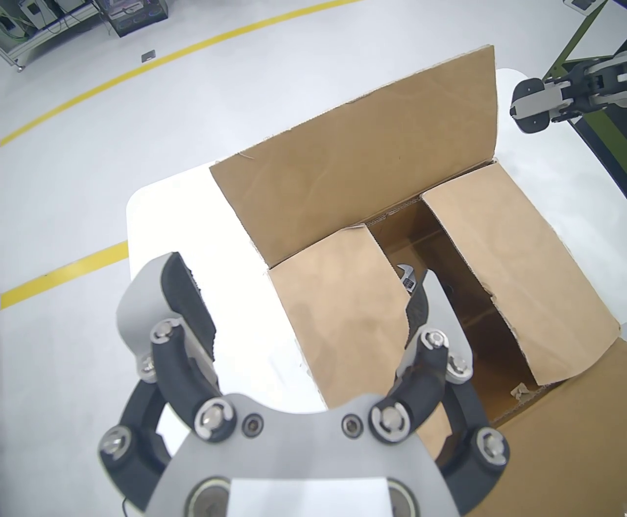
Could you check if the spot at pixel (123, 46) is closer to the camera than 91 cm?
Nope

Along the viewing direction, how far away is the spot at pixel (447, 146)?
24.6 cm

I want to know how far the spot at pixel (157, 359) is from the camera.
7.2 cm

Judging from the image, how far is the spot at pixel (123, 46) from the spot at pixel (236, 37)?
105.9 cm

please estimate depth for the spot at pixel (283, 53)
151.4 cm

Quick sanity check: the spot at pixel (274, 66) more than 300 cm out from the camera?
Nope

